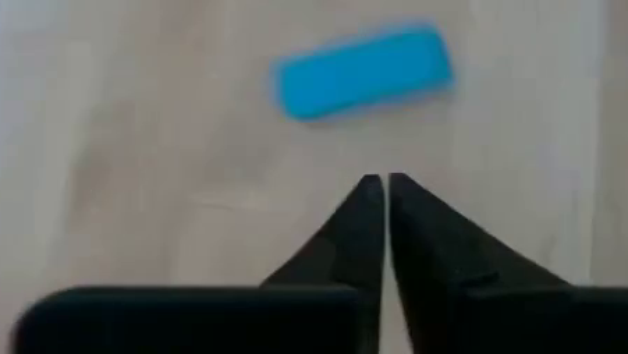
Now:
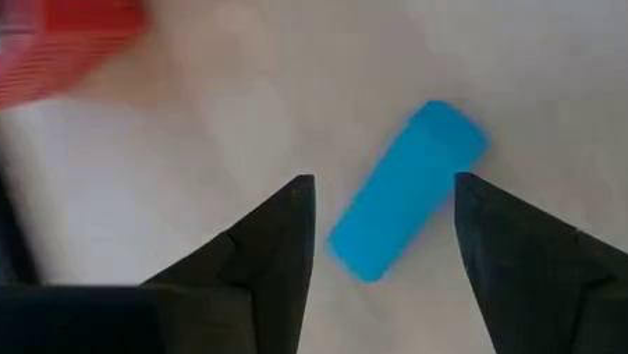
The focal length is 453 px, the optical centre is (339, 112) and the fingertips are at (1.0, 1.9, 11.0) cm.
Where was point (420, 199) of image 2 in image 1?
[368, 84]
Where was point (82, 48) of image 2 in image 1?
out of view
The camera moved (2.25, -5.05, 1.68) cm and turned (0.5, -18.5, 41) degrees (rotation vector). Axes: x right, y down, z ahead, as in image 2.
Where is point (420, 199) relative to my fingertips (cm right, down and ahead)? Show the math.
In image 1: (368, 84)
Lens distortion: small
Corrected for the turn = (368, 84) rotated by (-0.5, 18.5, -41) degrees = (483, 20)
Shift in y = 20 - 199 = -179 px
Pixels from centre = 20 - 112 = -92 px
Depth = (focal length * move down - pixels from centre * move ahead) / shift = (453 * (-5.05) - (-92) * 1.68) / (-179) = (-2287.65 - (-154.56)) / (-179) = -2133.09 / (-179) = 11.9 cm
Right of the camera = (x - centre x) * depth / focal length = (420 - 339) * 11.9 / 453 = 2.1 cm
Down from the camera = (y - centre y) * depth / focal length = (199 - 112) * 11.9 / 453 = 2.3 cm
Offset = (right, down, depth) - fingertips = (2.1, 2.3, 11.9) - (1.0, 1.9, 11.0) = (1.1, 0.4, 0.9) cm
Would closing now pinch that exact spot? maybe
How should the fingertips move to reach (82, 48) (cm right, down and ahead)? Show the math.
In image 1: out of view, so can't triangulate
Estimated depth ~ 17.7 cm
Right of the camera = (x - centre x) * depth / focal length = (82 - 339) * 17.7 / 453 = -10.0 cm
Down from the camera = (y - centre y) * depth / focal length = (48 - 112) * 17.7 / 453 = -2.5 cm
Offset = (right, down, depth) - fingertips = (-10.0, -2.5, 17.7) - (1.0, 1.9, 11.0) = (-11.0, -4.4, 6.7) cm
Would closing now pinch that exact spot? no
